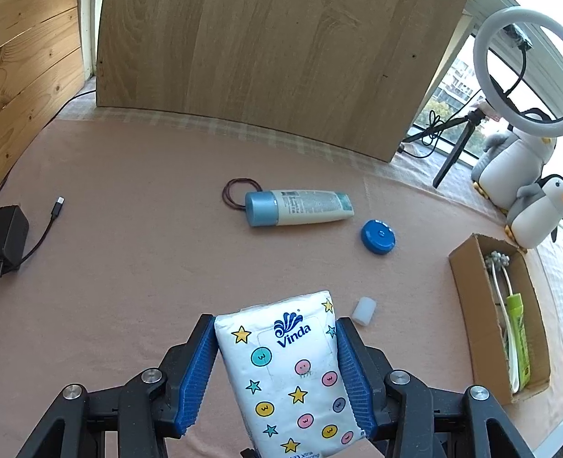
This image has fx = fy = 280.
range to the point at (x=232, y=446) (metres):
0.185
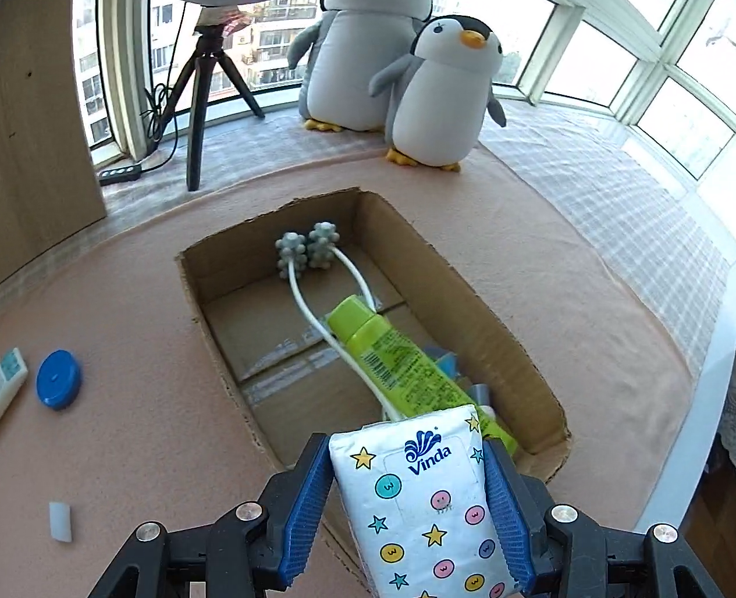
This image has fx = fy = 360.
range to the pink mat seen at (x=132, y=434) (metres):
0.205
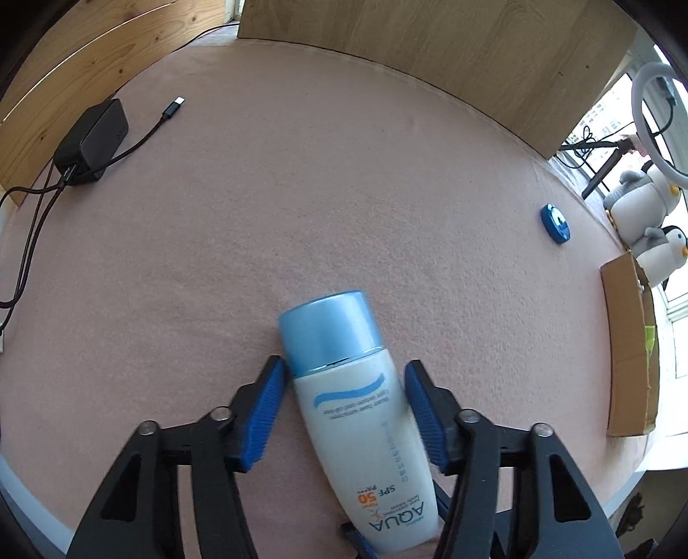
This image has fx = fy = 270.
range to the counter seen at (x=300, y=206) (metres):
0.152
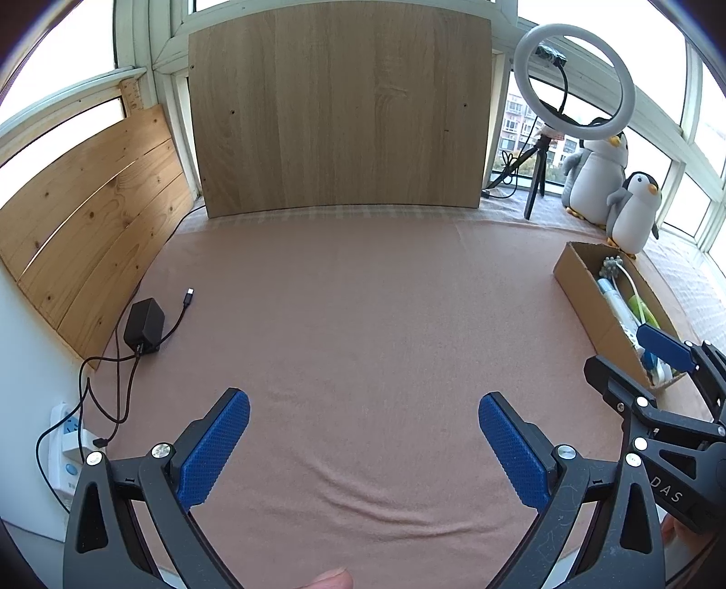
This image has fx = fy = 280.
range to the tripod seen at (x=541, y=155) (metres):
0.433
